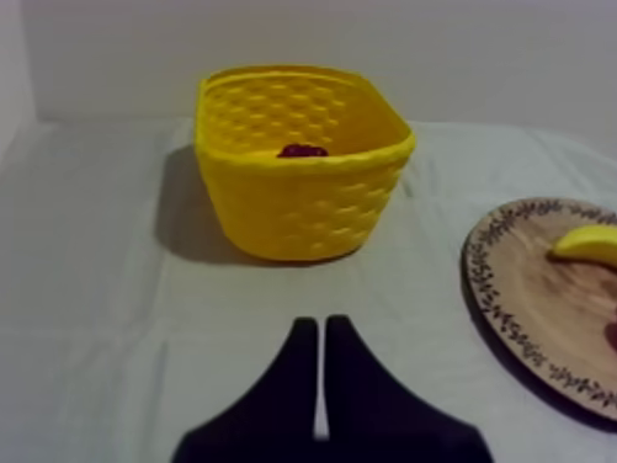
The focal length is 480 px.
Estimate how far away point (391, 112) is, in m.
0.457
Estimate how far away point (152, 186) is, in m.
0.525
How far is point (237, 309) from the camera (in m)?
0.387
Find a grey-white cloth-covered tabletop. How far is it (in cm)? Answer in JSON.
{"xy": [80, 308], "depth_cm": 37.1}
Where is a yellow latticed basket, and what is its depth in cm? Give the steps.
Location: (302, 203)
Edge pixels: (198, 163), (405, 163)
Apparent span = 405 - 198 = 207 px
Actual span ≈ 17.1 cm
Depth = focal length · actual span / apparent span = 480 · 17.1 / 207 = 39.7 cm
